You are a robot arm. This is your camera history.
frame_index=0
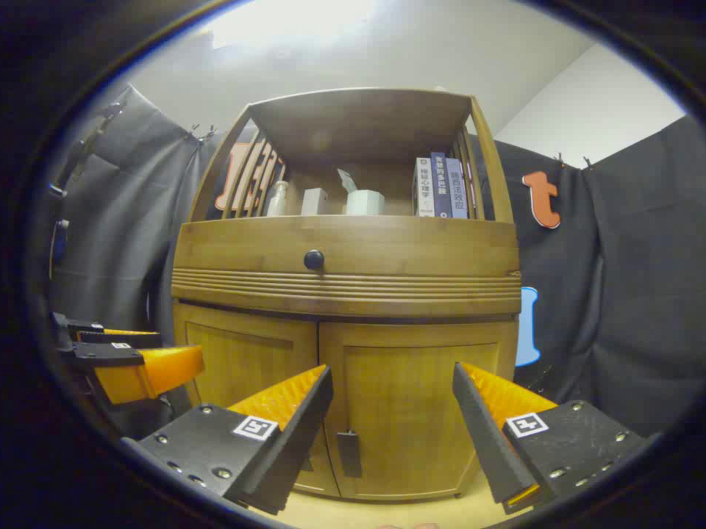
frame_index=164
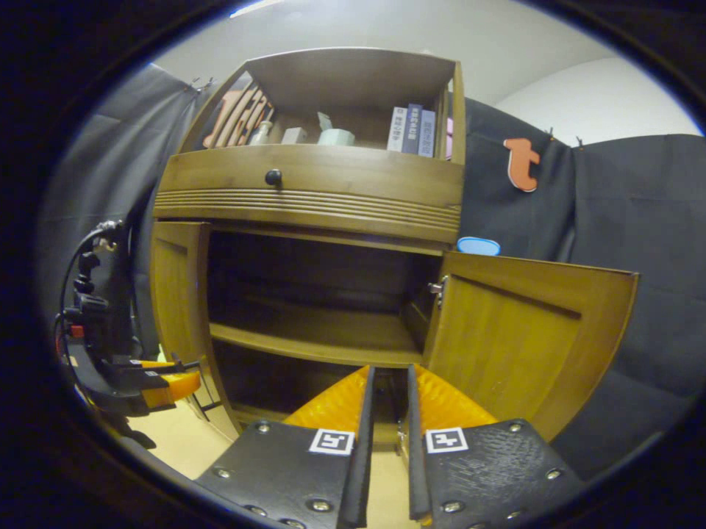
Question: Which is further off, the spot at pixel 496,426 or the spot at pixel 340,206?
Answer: The spot at pixel 340,206

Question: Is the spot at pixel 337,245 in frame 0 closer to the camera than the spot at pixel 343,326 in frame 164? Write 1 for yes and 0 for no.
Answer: 1

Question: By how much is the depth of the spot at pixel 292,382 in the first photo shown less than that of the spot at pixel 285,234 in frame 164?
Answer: 8.8 inches

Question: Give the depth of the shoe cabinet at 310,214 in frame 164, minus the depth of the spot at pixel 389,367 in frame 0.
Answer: 2.0 inches

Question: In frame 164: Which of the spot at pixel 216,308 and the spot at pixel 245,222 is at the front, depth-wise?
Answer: The spot at pixel 245,222

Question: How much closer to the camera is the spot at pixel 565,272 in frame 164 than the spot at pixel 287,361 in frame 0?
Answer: 7.1 inches

